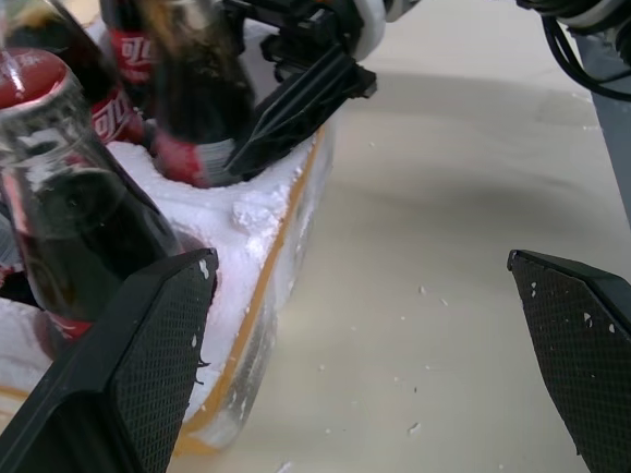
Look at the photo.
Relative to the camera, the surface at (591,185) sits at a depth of 307 mm.
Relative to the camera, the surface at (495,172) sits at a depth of 312 mm.
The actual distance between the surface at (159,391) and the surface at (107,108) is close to 159 mm.
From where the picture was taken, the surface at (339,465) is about 194 mm away.
